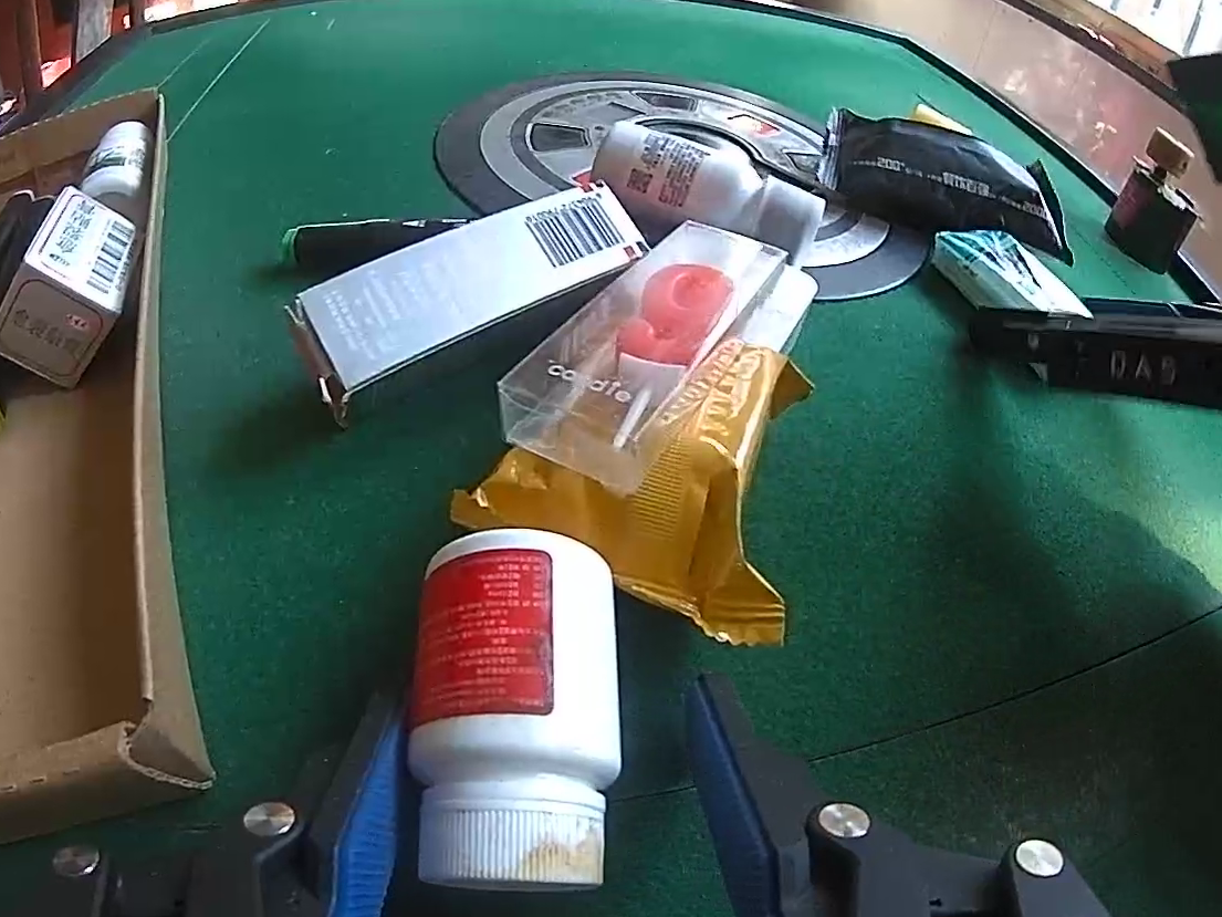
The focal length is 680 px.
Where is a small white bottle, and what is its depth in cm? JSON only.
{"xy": [668, 179], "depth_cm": 20.5}
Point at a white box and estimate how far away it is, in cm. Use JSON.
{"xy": [60, 309], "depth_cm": 14.0}
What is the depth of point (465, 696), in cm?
9.8
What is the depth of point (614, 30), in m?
0.41
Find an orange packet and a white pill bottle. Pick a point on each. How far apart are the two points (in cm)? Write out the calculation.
Orange packet: at (674, 543), depth ≈ 12.5 cm
White pill bottle: at (514, 708), depth ≈ 9.6 cm
Difference in the image plane ≈ 3.6 cm
Depth difference = 12.5 − 9.6 = 2.9 cm
Straight-line distance = √(difference in the image plane² + depth difference²) = √(3.6² + 2.9²) = 4.6 cm
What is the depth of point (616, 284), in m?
0.15
